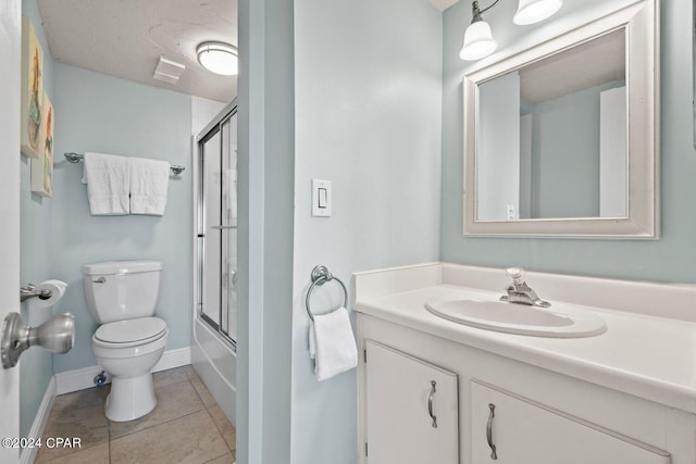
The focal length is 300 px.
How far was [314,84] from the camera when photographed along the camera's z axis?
41.3 inches

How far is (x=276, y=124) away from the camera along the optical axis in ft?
3.63

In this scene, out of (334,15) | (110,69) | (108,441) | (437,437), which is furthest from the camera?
(110,69)

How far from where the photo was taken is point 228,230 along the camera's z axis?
2.03 m

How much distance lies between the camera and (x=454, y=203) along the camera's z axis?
1518mm

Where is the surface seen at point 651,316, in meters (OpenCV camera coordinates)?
(0.95, 0.27, 0.95)

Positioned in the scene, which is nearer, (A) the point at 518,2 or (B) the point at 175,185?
(A) the point at 518,2

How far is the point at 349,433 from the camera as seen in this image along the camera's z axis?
1.16 metres

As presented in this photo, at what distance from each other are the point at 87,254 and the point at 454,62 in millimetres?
2613

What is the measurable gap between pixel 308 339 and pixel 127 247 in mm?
1935

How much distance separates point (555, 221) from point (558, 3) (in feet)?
2.54

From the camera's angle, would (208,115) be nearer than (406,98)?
No

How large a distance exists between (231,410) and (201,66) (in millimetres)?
2190

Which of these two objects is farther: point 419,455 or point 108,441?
point 108,441

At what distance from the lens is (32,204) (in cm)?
147

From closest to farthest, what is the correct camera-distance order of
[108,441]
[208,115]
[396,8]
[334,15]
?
1. [334,15]
2. [396,8]
3. [108,441]
4. [208,115]

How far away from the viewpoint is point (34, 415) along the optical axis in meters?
1.52

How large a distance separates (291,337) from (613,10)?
1.57m

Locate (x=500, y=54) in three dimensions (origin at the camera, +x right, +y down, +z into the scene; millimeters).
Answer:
(678, -787, 1348)

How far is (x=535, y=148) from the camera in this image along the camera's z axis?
1.26 m

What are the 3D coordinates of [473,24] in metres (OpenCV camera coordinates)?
(0.53, -0.88, 1.29)

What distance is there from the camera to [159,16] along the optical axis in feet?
5.19

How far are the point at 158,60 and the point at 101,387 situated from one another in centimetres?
228
